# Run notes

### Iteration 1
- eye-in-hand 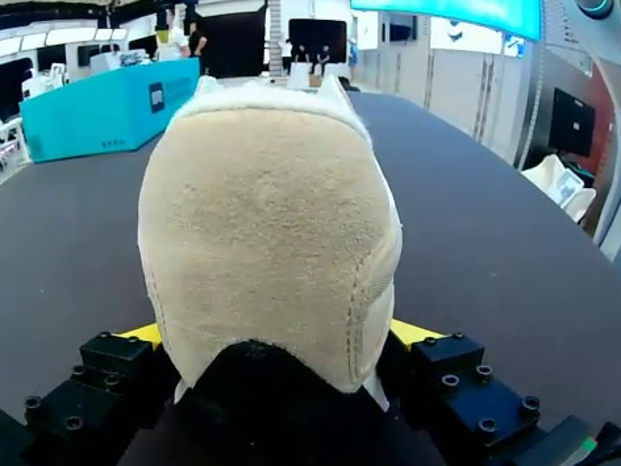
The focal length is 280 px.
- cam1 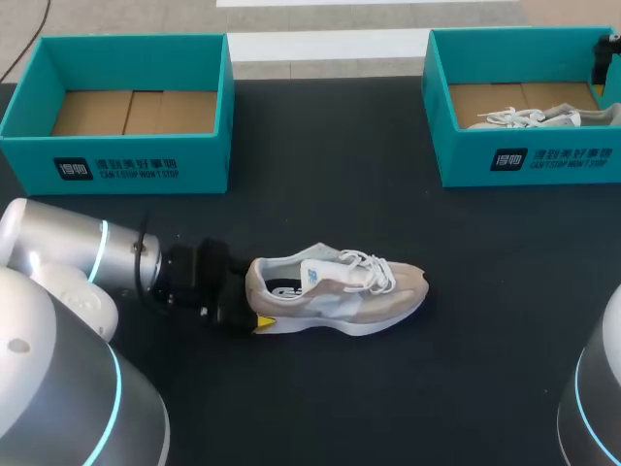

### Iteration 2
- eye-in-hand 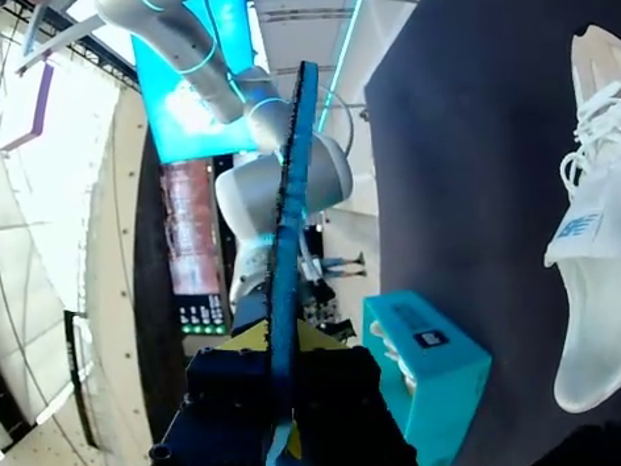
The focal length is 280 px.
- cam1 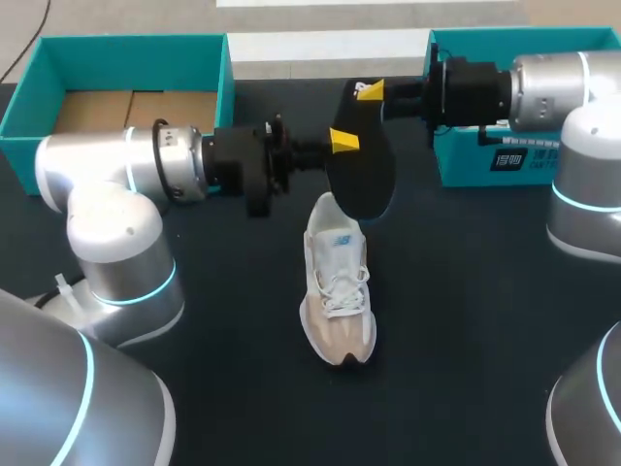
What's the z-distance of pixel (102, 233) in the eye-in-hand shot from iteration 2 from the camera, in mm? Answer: 4446
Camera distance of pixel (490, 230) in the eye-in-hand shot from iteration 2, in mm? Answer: 363
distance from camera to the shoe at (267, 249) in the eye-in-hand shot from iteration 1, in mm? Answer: 62
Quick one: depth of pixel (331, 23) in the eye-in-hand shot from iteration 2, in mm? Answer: 3127
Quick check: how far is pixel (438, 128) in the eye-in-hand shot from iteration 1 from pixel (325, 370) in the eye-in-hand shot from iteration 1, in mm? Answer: 607
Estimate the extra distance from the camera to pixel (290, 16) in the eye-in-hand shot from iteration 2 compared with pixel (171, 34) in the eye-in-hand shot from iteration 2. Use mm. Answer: 2593
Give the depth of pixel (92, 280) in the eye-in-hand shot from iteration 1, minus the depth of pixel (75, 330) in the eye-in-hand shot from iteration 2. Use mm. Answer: -3687
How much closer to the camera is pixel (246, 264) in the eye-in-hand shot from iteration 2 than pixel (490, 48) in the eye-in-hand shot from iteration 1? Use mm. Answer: 2118
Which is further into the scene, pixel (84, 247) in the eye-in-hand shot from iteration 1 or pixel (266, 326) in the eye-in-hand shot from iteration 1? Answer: pixel (84, 247) in the eye-in-hand shot from iteration 1
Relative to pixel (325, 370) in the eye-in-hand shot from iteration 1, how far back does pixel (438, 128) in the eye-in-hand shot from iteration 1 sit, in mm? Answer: 469
